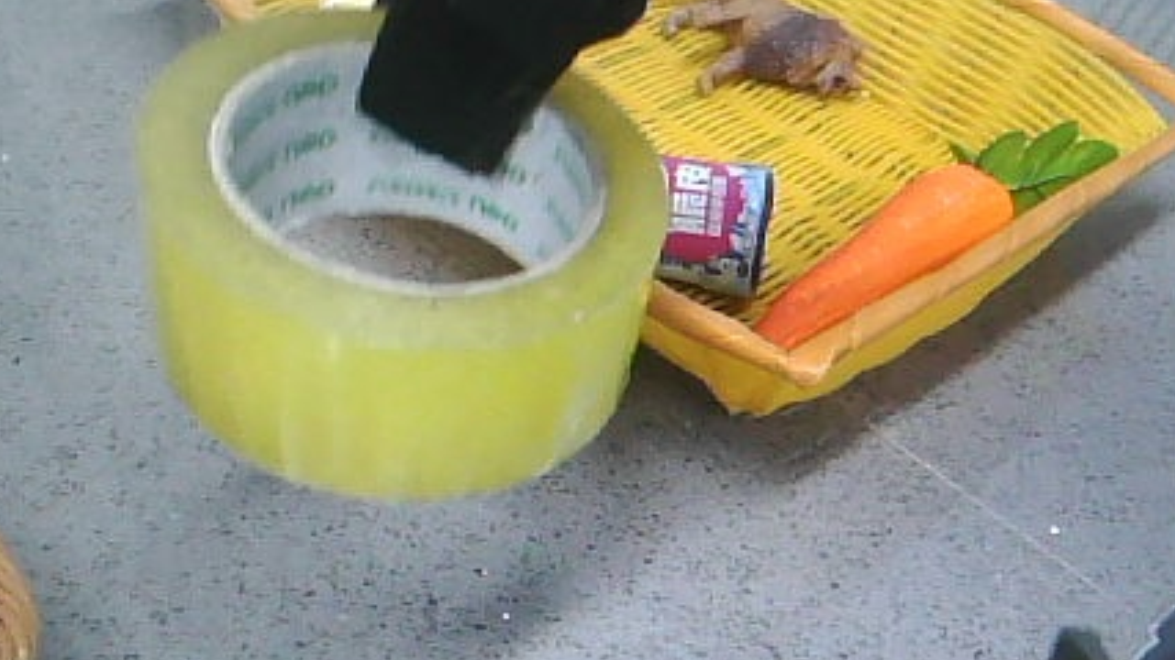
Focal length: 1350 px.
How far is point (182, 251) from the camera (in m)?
0.26
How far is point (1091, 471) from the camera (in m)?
0.47
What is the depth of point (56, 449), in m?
0.41
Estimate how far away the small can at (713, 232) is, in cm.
46.4
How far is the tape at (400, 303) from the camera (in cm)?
27.1
